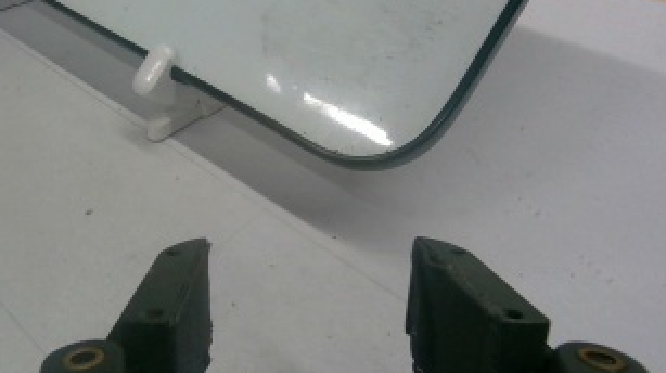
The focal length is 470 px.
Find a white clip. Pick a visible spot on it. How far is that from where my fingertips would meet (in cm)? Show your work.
Where the fingertips would meet: pixel (305, 276), depth: about 11.2 cm
White clip: pixel (187, 103), depth: about 20.9 cm
Ahead = object depth - fingertip depth = 20.9 - 11.2 = 9.7 cm
Right of the fingertips: about -4.5 cm
Down from the fingertips: about -7.1 cm
Distance = sqrt(ahead^2 + right^2 + down^2) = sqrt(9.7^2 + (-4.5)^2 + (-7.1)^2) = 12.8 cm
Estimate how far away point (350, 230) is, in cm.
18.0
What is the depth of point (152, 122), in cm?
20.8
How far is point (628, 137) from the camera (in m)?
0.215
